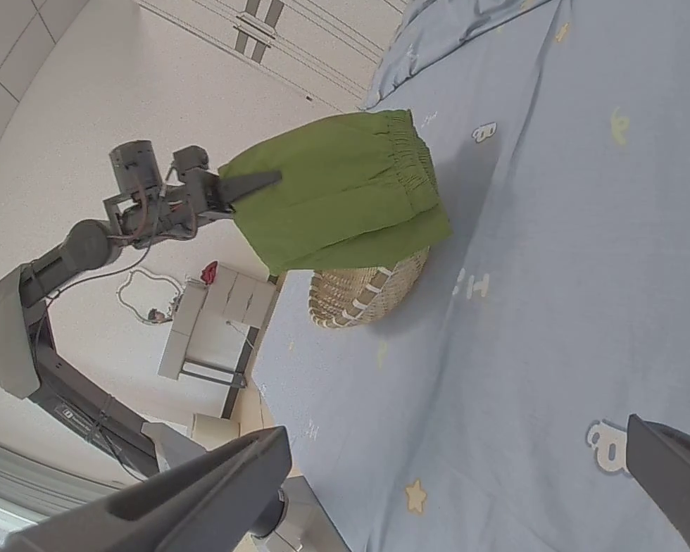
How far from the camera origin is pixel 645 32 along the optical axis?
0.257 meters

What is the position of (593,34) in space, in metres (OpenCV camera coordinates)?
(0.300, -0.313, 0.332)

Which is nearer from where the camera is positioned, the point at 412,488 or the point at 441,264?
the point at 412,488

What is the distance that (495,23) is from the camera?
58.0 cm

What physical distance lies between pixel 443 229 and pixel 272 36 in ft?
6.357

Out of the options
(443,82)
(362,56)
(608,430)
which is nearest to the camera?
(608,430)

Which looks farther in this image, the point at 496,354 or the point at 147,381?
the point at 147,381

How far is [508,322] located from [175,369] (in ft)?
10.868

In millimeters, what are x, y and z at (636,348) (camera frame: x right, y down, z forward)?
(202, 57, 202)

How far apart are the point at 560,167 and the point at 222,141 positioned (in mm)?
3069

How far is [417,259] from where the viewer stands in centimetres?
45.9

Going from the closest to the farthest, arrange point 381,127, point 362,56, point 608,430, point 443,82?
1. point 608,430
2. point 381,127
3. point 443,82
4. point 362,56

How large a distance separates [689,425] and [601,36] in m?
0.446

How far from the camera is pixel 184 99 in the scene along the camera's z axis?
9.316 feet

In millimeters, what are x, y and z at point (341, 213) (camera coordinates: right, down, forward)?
(-5, -71, 420)

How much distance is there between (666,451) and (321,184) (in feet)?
1.345

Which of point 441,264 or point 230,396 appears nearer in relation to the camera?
point 441,264

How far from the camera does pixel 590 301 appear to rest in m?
0.250

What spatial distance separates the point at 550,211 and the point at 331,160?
25.5cm

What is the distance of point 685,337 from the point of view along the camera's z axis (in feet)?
0.560

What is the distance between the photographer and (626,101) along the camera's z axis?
266 millimetres

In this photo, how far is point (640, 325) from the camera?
20.4 cm

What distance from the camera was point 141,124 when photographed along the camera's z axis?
111.35 inches
